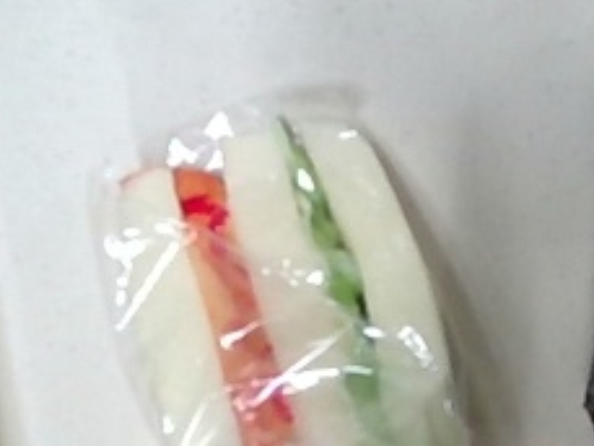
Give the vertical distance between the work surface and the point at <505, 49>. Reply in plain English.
Its height is 0.0 inches.
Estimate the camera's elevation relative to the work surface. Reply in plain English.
It's 7.5 inches up.
